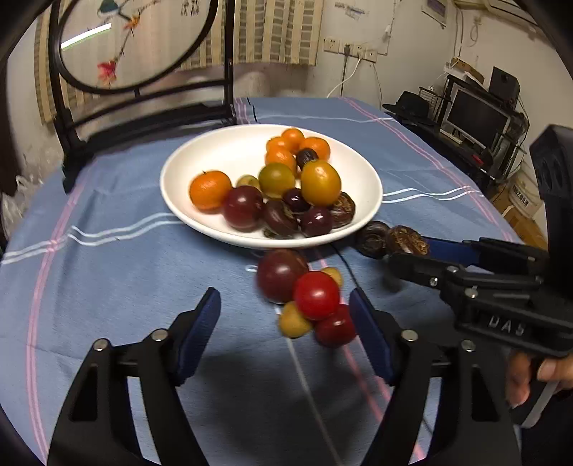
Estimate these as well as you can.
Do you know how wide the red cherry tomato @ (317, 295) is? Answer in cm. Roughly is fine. about 3 cm
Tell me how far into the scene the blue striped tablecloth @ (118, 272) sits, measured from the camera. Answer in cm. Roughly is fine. about 16 cm
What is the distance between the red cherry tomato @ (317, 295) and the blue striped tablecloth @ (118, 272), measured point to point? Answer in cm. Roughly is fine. about 18 cm
